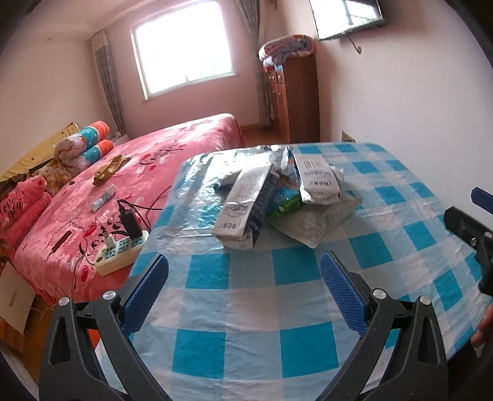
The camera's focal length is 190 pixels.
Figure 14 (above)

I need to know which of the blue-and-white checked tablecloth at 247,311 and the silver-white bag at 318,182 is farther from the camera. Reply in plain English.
I'd go with the silver-white bag.
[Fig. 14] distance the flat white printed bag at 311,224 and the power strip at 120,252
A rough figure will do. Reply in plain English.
approx 0.42 m
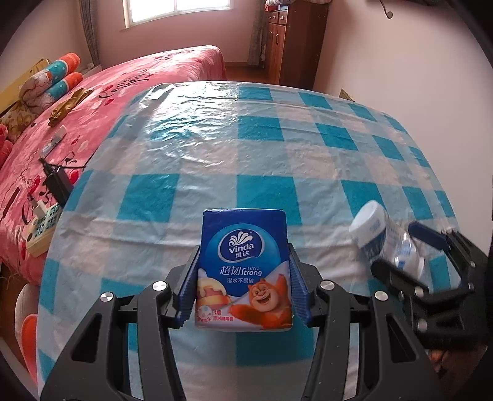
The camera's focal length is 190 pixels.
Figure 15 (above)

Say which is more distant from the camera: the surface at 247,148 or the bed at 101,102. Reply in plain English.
It's the bed at 101,102.
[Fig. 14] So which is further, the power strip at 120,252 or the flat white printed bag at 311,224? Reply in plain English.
The power strip.
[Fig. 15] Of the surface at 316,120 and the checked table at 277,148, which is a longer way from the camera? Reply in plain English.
The surface at 316,120 is the farther one.
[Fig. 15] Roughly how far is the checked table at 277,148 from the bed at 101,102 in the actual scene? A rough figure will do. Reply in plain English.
That's roughly 0.80 m.
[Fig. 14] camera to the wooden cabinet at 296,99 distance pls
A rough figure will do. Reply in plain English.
Roughly 1.44 m from the viewpoint.
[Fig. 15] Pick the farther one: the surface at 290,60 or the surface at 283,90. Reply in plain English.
The surface at 290,60 is further.
